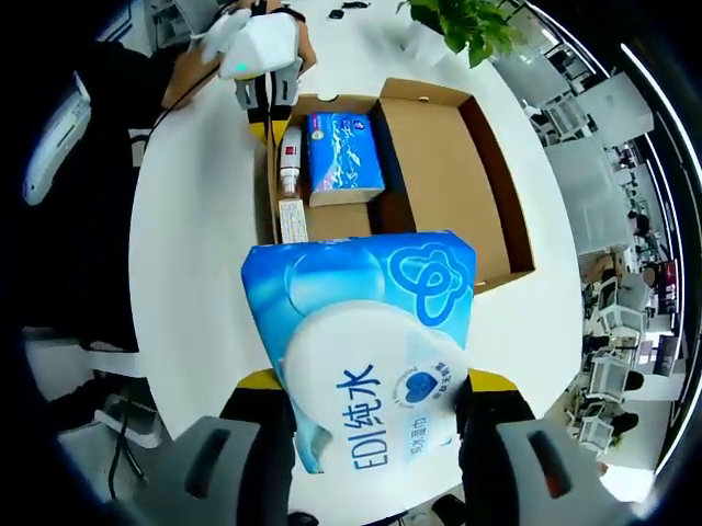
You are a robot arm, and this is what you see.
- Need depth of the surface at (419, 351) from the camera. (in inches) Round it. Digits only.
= 3
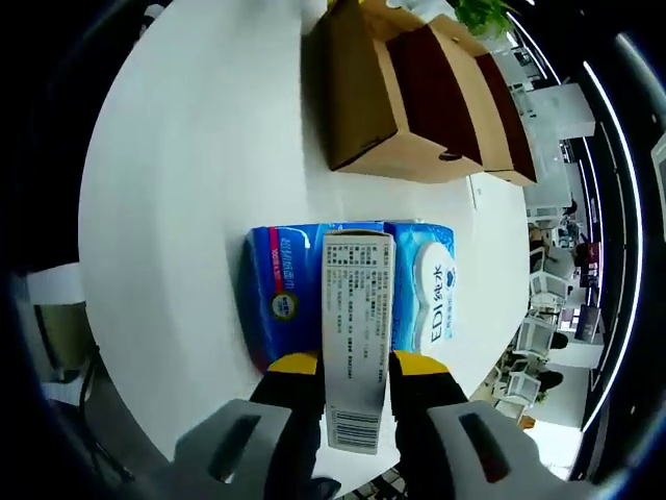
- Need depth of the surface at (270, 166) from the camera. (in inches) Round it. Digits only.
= 7
